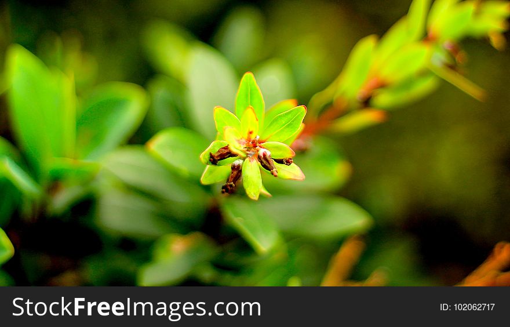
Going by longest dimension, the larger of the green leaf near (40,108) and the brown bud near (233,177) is the green leaf.
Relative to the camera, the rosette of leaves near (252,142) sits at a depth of 24 cm.
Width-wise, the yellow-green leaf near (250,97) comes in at 1 cm.
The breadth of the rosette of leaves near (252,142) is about 4 cm.
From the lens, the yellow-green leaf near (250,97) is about 24 cm away.
